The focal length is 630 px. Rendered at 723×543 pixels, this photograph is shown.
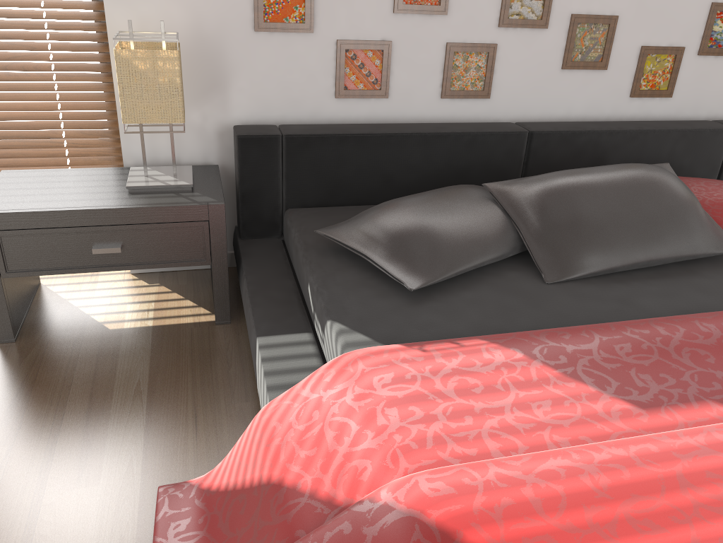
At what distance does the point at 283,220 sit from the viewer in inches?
88.8

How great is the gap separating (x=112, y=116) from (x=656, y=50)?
2.15m

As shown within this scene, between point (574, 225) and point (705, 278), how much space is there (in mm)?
430

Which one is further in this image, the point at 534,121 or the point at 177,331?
the point at 534,121

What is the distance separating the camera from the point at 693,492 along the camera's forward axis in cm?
101

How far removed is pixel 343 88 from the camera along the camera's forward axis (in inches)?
89.1

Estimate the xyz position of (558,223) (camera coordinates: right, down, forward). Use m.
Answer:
(0.58, -0.14, 1.84)

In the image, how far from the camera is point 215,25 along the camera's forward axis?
207 centimetres

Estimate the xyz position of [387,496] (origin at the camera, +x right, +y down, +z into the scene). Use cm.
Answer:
(4, 36, 100)

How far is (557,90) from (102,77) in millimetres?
1742

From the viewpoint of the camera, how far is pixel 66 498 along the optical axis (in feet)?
4.57

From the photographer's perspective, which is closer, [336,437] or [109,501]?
[336,437]

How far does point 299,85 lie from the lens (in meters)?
2.23

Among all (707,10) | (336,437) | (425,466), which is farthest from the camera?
(707,10)

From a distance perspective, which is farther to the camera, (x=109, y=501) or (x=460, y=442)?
(x=109, y=501)

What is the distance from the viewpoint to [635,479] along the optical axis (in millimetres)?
1031

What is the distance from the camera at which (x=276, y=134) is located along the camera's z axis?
6.89 ft

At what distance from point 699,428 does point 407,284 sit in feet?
2.44

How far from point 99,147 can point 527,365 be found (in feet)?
6.08

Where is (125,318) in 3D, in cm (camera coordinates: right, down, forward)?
(-78, 16, 208)

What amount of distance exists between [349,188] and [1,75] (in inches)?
51.3

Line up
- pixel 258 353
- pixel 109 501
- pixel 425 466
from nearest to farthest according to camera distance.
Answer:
pixel 425 466, pixel 109 501, pixel 258 353

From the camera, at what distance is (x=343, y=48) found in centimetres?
220
